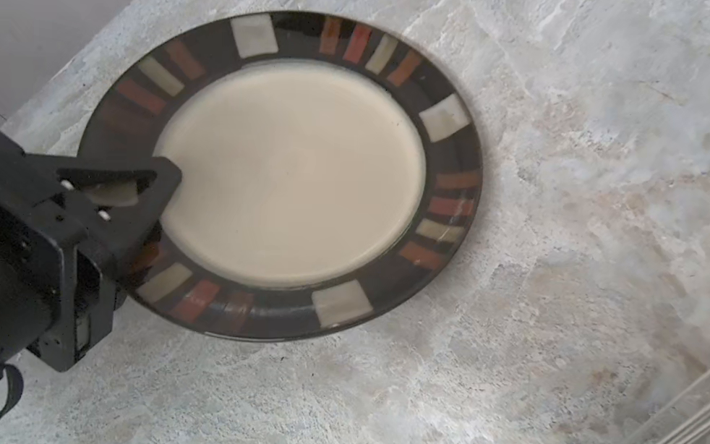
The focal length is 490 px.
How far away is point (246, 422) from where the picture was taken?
0.27m

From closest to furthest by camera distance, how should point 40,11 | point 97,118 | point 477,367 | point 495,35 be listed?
point 477,367 → point 97,118 → point 495,35 → point 40,11

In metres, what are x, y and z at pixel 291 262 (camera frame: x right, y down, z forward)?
(-0.034, 0.024, 0.282)

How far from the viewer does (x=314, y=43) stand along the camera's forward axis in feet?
1.16

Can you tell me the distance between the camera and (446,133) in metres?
0.31

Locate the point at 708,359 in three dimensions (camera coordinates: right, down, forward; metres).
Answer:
(0.179, 0.065, 0.217)

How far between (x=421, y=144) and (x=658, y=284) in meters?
0.16

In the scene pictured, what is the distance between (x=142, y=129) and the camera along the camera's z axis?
322 mm

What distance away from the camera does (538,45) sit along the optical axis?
33.7cm

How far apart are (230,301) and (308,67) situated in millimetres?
165

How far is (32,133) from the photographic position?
0.42 m

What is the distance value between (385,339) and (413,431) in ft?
0.16

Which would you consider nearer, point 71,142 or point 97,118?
point 97,118

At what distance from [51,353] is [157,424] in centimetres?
6.5

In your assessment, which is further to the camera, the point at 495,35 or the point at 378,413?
the point at 495,35

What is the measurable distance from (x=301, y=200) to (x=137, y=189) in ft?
0.29

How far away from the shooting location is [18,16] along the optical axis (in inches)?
18.82

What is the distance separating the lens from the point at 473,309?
0.26 m

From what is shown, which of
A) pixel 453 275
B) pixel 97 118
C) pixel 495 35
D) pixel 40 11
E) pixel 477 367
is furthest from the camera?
pixel 40 11

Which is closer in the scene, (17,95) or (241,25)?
(241,25)

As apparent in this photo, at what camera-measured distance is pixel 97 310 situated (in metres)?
0.25

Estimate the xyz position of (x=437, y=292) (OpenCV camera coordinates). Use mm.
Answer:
(48, 39, 273)
